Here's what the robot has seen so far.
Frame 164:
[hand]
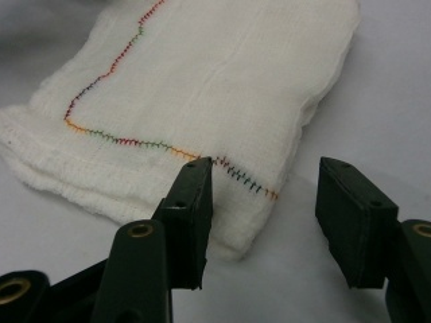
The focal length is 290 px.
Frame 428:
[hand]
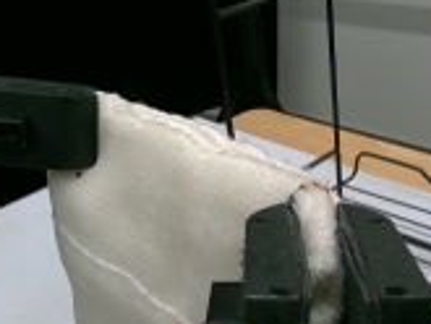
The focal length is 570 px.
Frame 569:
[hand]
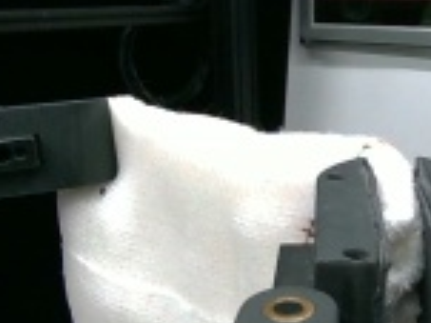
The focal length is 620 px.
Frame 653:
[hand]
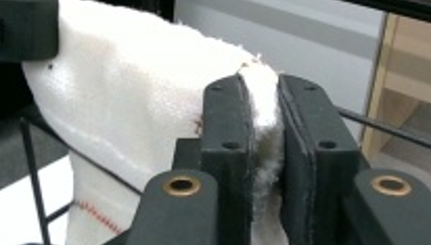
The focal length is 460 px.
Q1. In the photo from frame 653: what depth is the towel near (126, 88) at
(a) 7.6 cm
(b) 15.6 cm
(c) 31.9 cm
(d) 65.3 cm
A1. (b)

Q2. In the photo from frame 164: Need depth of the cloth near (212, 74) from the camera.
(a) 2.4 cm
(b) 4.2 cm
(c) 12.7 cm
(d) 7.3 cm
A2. (c)

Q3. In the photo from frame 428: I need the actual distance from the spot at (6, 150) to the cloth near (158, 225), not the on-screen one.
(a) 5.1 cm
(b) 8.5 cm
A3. (a)

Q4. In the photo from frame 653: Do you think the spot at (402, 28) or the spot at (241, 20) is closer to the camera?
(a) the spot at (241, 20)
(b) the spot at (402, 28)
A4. (b)

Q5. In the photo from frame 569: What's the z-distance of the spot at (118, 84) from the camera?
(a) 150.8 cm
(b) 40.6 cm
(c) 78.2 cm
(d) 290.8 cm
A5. (a)

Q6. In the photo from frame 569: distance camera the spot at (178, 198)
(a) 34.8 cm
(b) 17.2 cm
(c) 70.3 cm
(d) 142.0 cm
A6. (b)

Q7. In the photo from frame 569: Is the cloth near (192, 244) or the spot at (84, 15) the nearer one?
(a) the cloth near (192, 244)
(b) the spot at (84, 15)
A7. (a)

